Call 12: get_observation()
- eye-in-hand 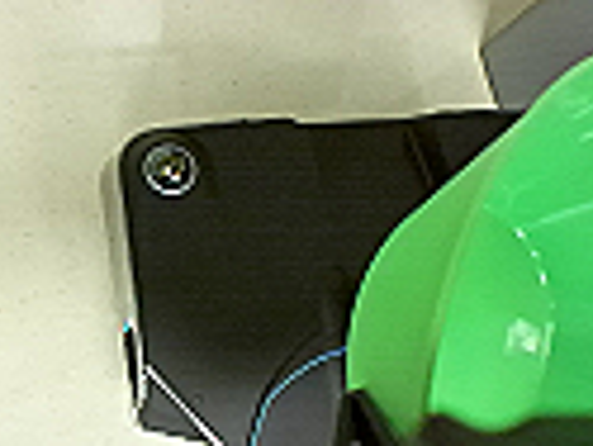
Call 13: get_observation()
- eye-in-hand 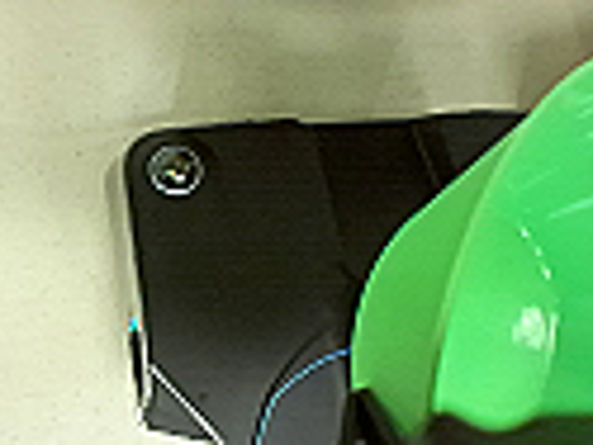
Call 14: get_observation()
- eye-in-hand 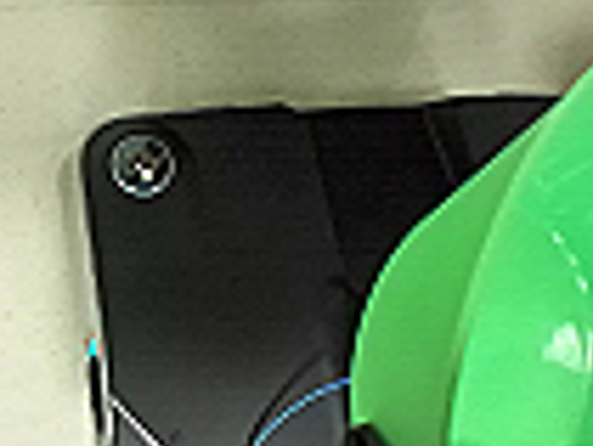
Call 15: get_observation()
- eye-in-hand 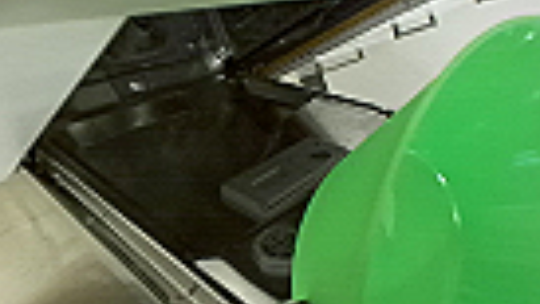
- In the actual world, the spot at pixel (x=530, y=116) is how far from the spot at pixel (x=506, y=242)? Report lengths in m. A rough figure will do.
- It comes to 0.07 metres.
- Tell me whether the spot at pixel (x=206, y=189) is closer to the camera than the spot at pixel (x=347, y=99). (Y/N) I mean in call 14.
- Y
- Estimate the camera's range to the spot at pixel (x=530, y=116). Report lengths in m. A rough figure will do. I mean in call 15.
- Maybe 0.19 metres.
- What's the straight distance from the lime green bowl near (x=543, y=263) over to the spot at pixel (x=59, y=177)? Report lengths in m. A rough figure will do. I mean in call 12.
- About 0.72 metres.
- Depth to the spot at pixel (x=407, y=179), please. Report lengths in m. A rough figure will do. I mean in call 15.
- Roughly 0.19 metres from the viewpoint.
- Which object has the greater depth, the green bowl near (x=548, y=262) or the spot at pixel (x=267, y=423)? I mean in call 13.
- The spot at pixel (x=267, y=423) is more distant.
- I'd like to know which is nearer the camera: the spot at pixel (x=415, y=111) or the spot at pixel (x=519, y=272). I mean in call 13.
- The spot at pixel (x=519, y=272).
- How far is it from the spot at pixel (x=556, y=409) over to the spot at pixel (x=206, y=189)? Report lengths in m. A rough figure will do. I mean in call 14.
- Roughly 0.35 metres.
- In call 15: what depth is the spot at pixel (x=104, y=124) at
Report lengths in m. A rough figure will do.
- 0.69 metres from the camera.
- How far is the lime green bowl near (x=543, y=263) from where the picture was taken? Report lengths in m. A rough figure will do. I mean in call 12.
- About 0.20 metres from the camera.
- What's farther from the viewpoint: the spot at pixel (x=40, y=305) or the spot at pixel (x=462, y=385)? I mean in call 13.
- The spot at pixel (x=40, y=305) is more distant.
